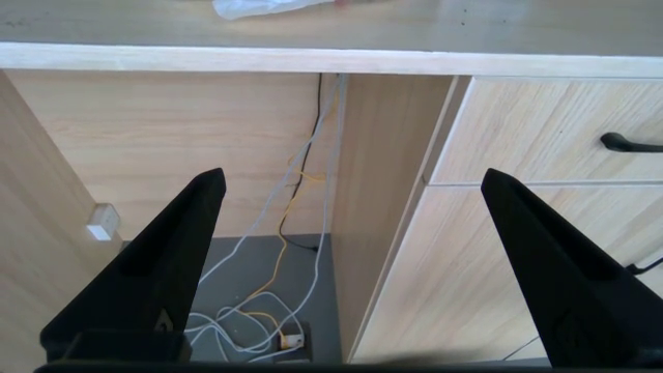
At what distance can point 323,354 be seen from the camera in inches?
40.11

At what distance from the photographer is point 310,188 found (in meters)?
1.050

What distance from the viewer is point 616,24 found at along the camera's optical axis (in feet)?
0.963

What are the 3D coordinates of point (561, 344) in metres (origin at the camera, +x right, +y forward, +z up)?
(0.060, 0.087, -0.038)

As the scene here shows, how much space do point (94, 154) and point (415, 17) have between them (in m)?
0.948

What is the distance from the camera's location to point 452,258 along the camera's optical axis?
0.494 m

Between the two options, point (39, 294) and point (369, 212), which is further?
point (39, 294)

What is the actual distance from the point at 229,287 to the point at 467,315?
2.458ft

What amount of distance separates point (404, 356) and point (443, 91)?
720mm

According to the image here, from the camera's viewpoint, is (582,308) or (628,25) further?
(628,25)

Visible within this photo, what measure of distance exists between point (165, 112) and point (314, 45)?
712 millimetres

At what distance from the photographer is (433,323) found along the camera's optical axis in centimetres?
68.0

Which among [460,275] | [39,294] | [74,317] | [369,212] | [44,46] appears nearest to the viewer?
[74,317]

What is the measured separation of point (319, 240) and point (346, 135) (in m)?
0.512

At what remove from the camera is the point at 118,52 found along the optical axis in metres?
0.242

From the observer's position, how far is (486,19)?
291mm

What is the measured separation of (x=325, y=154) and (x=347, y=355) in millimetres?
542

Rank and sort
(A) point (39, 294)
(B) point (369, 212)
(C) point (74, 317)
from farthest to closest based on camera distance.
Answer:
1. (A) point (39, 294)
2. (B) point (369, 212)
3. (C) point (74, 317)

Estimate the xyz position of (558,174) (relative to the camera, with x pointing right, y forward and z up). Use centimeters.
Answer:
(27.6, 40.9, 2.5)

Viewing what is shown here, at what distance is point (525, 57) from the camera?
26.9 cm

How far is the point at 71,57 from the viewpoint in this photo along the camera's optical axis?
9.48 inches

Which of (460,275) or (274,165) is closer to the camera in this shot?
(460,275)

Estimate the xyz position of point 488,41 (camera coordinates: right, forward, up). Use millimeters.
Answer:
(125, 268, 122)
